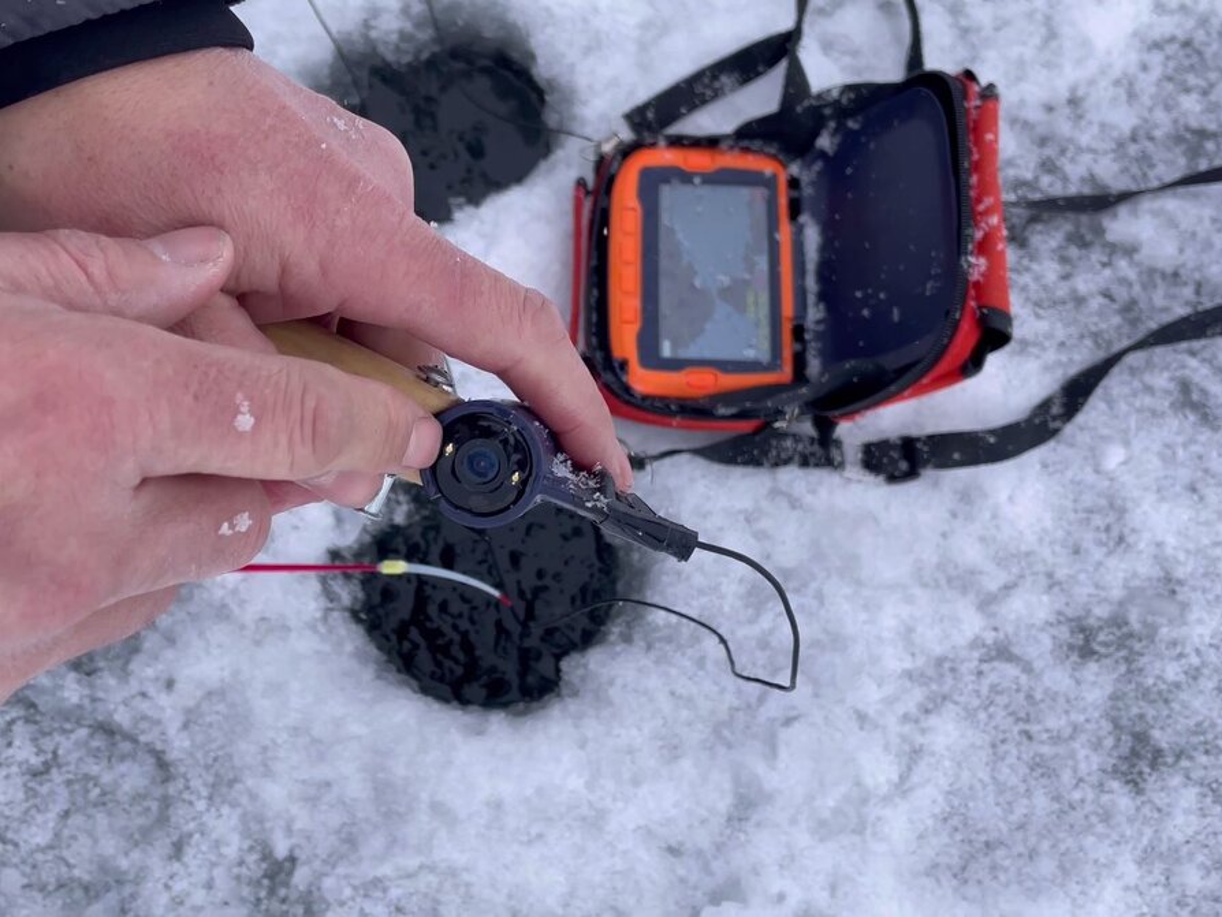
The z-distance from the camera to the point at (x=398, y=64) is 546 millimeters.
Between the black camera housing at (x=531, y=476) and the camera lens at (x=487, y=463), the distance is 14 millimeters.
The photo places the camera lens at (x=487, y=463) at a depth of 334 millimeters.
Comparing the orange protective case and the black camera housing, the more distant object is the orange protective case.
The depth of the point at (x=198, y=92) is 331 millimeters.
